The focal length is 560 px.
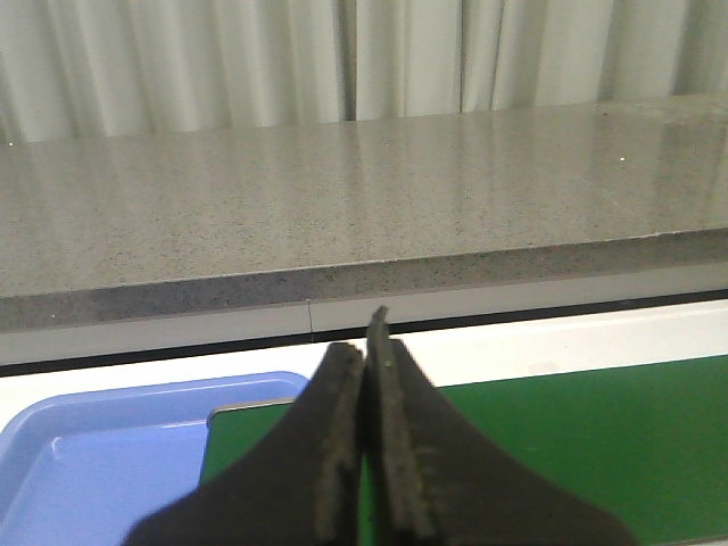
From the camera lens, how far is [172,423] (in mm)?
509

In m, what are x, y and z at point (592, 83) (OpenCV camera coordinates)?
(0.483, -0.349, 1.194)

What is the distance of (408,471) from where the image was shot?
72mm

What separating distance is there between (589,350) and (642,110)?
26.73 inches

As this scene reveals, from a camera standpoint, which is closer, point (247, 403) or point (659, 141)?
point (247, 403)

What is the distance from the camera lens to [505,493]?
66 millimetres

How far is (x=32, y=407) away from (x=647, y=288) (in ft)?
2.100

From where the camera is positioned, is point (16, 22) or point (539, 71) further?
point (539, 71)

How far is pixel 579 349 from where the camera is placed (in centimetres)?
58.8

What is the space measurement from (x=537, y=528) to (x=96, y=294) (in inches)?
22.86

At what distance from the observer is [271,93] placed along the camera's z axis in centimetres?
113.8

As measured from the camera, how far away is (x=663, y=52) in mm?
1190

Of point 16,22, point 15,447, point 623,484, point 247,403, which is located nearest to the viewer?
point 623,484

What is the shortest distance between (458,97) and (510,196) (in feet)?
1.718

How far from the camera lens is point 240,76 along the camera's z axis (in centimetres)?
112.9

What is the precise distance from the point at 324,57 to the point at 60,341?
74.9 centimetres

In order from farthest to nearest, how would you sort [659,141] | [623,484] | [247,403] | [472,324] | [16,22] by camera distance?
1. [16,22]
2. [659,141]
3. [472,324]
4. [247,403]
5. [623,484]

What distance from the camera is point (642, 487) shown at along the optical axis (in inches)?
13.56

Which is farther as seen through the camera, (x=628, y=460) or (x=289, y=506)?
(x=628, y=460)

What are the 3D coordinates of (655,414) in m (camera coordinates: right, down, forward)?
(0.206, 0.118, 0.398)

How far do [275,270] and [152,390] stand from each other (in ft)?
0.528

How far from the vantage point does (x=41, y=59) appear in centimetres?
108.0

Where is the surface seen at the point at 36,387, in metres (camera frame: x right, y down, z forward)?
(-0.334, 0.142, 0.573)
